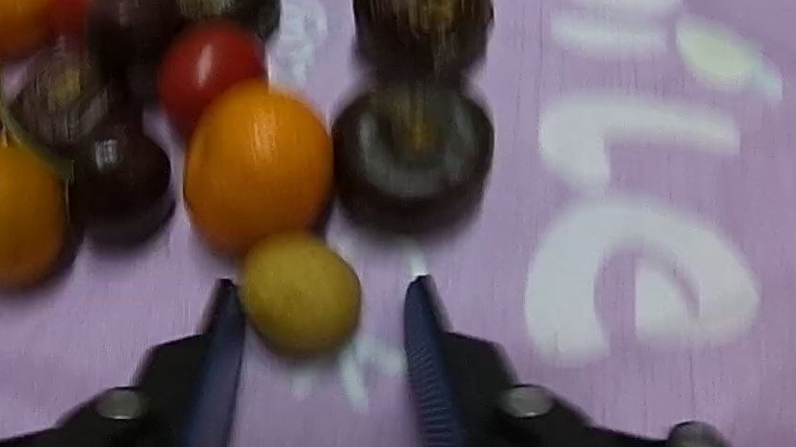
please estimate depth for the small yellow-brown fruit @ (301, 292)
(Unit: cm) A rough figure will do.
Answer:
11
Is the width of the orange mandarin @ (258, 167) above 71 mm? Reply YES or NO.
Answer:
NO
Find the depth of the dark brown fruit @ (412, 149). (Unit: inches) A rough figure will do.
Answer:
5
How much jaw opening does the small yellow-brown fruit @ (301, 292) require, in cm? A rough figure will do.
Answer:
3
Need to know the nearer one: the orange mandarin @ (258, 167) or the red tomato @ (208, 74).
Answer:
orange mandarin
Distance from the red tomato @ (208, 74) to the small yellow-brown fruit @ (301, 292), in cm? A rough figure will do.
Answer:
6
